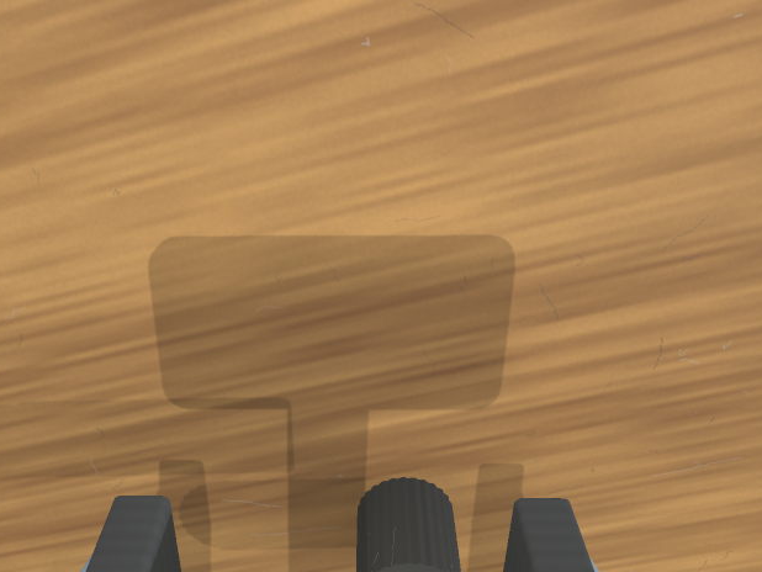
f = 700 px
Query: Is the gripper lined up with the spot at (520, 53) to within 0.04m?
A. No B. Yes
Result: A
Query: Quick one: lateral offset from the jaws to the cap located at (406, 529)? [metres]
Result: Right: 0.013m
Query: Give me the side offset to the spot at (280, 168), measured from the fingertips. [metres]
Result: Left: 0.011m
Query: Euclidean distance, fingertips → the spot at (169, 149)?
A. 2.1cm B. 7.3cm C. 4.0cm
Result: B
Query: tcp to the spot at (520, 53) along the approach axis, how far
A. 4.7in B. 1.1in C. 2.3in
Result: B
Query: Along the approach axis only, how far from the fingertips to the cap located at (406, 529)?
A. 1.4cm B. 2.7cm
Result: A
